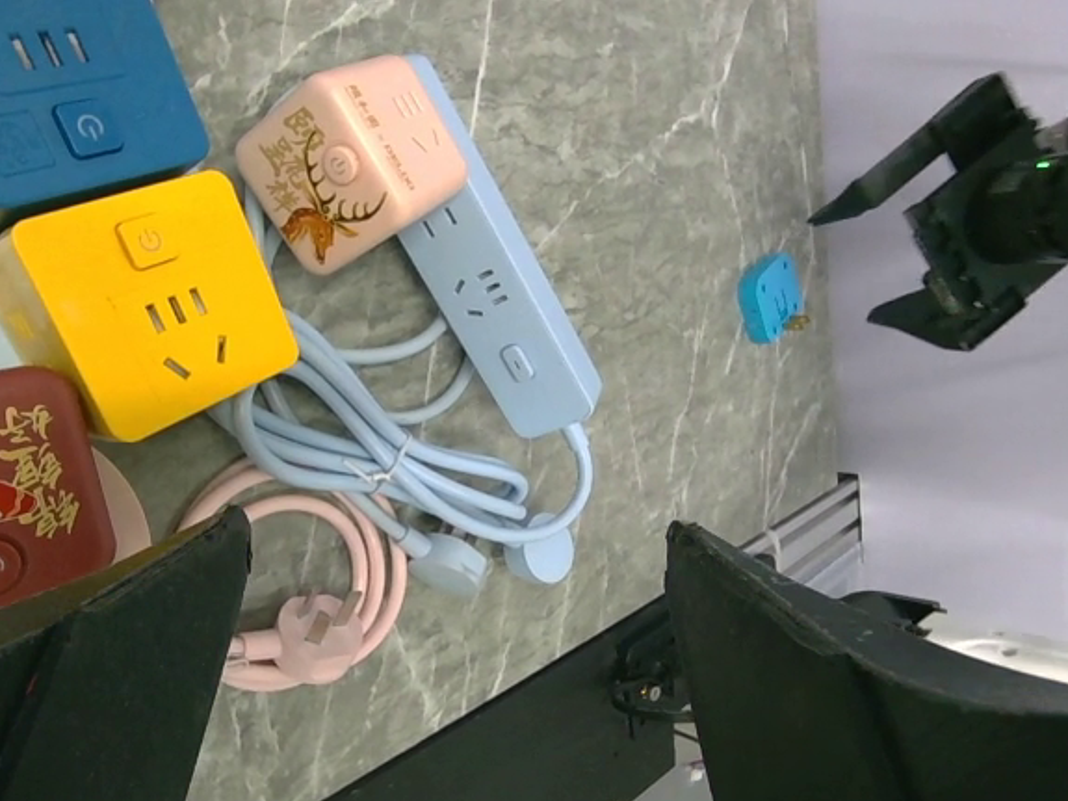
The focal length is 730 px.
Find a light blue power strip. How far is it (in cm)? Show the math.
Position in the image: (487, 294)
Edges: (422, 279), (518, 227)
Span in pixels = √((518 − 422)² + (279 − 227)²) = 109 px
True span ≈ 4.9 cm
Distance = focal length × true span ÷ span in pixels = 730 × 4.9 ÷ 109 = 32.8 cm
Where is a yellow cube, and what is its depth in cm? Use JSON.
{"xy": [143, 303], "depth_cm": 18.9}
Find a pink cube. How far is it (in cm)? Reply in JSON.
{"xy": [338, 164], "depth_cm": 24.6}
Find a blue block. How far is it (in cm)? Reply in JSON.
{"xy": [51, 80], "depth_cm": 17.1}
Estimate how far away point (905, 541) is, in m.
0.698
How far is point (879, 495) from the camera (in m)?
0.705
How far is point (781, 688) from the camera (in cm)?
9.1
